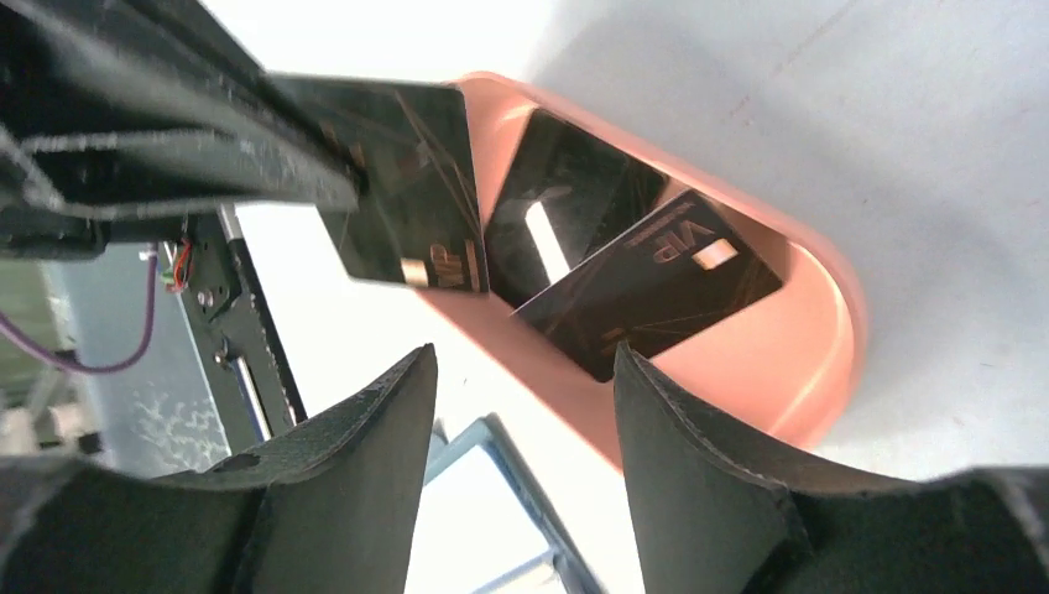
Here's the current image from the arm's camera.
the black VIP card seen at [679, 272] aperture needed ... 5 cm
the black VIP card seen at [679, 272] actual length ... 9 cm
